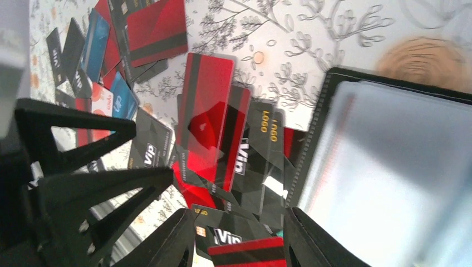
[request] Were the red card at pixel (156, 23) exchanged with an item placed at the very middle of the picture, in which direction, right or left, would the item be carried?
[reply] Left
[request] If this photo were mirrored horizontally, would the black card at pixel (254, 147) appear to the left or right of the red card at pixel (156, 23)?
[reply] Left
